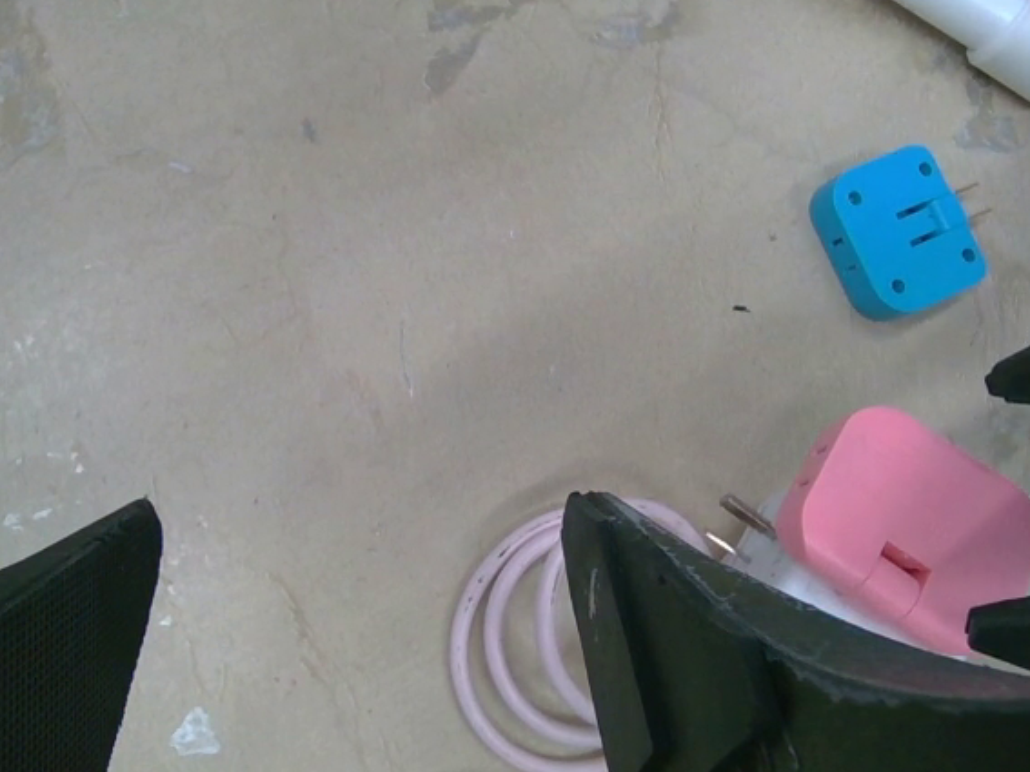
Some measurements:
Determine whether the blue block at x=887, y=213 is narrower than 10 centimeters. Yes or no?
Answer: Yes.
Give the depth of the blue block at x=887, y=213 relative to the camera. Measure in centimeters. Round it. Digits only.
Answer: 32
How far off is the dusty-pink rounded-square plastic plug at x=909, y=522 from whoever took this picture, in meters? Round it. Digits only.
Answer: 0.22
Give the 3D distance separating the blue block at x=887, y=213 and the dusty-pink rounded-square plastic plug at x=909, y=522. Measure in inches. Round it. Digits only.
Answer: 6
